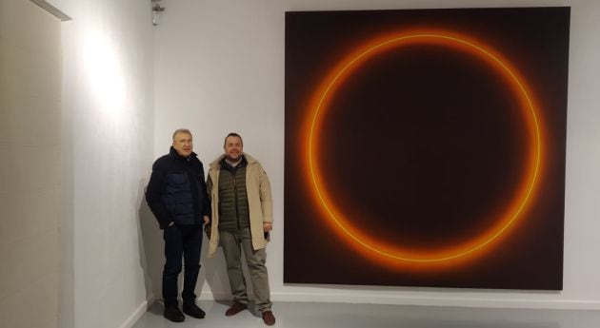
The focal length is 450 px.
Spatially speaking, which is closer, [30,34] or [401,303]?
[30,34]

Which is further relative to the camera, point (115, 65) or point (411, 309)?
point (411, 309)

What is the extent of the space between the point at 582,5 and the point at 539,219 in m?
1.76

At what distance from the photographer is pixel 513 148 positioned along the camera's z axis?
3.65 m

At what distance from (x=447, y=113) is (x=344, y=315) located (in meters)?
1.83

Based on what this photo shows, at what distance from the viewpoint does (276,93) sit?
380 cm

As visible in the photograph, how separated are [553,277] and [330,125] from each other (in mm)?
2209

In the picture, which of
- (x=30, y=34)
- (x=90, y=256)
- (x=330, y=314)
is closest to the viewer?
(x=30, y=34)

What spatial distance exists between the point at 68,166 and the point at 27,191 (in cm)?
38

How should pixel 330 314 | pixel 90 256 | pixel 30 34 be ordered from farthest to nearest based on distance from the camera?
pixel 330 314 > pixel 90 256 > pixel 30 34

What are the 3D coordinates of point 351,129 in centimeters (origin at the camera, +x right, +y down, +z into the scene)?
(43, -29, 375)

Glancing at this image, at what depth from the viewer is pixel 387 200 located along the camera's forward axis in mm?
3742

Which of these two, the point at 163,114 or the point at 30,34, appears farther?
the point at 163,114

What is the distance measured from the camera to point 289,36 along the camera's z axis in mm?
3740

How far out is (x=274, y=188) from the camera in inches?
150

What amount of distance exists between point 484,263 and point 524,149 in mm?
990

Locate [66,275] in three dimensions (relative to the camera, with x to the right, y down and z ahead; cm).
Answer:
(-124, 59, 238)

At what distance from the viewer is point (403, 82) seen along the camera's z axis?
3705mm

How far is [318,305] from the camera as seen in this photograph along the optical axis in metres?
3.74

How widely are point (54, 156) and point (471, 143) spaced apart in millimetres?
3006

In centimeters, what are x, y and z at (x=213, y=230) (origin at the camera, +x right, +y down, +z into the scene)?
(-66, 51, 345)

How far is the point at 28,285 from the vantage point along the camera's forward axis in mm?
2027

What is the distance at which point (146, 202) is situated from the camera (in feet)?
11.9
